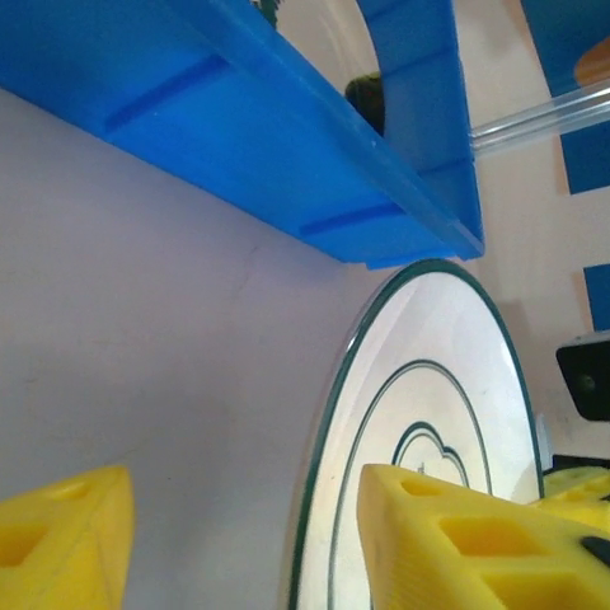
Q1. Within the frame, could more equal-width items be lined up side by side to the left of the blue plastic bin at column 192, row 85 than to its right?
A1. no

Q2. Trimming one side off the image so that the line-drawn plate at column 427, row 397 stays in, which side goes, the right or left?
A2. left

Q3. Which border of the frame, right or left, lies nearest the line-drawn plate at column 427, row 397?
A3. right

